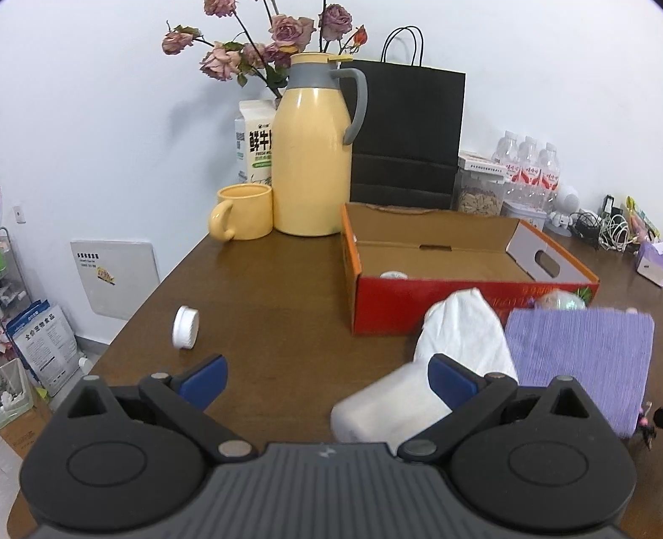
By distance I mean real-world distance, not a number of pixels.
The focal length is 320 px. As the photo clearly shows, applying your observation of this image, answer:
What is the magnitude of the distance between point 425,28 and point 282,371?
0.757 metres

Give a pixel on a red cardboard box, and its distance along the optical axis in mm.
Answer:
(390, 305), 297 mm

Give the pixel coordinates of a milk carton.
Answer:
[254, 144]

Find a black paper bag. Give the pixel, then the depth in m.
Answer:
(408, 132), 0.582 m

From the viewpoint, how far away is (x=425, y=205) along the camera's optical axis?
642 mm

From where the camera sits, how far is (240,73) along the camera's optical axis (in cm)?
48.6

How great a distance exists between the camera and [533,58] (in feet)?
1.763

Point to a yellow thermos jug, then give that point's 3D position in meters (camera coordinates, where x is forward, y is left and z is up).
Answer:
(313, 149), at (0.472, 0.029, 0.189)

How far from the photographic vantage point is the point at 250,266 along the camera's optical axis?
0.444 meters

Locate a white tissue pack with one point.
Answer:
(384, 411)

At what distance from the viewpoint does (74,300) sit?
1.030 metres

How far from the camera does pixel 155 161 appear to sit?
2.457 feet

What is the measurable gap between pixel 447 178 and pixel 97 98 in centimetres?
100.5

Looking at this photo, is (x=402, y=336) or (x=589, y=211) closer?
(x=402, y=336)

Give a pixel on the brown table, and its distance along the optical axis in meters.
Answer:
(267, 292), 0.386 meters

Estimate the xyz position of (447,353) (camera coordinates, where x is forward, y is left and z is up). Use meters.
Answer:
(0.241, -0.096, -0.068)

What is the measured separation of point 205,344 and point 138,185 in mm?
733

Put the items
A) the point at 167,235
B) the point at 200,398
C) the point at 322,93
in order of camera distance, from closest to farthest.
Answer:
the point at 200,398, the point at 322,93, the point at 167,235

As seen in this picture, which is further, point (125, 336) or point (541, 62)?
point (541, 62)

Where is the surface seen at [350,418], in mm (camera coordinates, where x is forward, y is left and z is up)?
(188, -12, -96)

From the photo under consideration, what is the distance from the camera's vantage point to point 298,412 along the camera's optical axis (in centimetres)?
23.5

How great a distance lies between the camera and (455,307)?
0.863 ft

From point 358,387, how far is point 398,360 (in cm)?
5.4
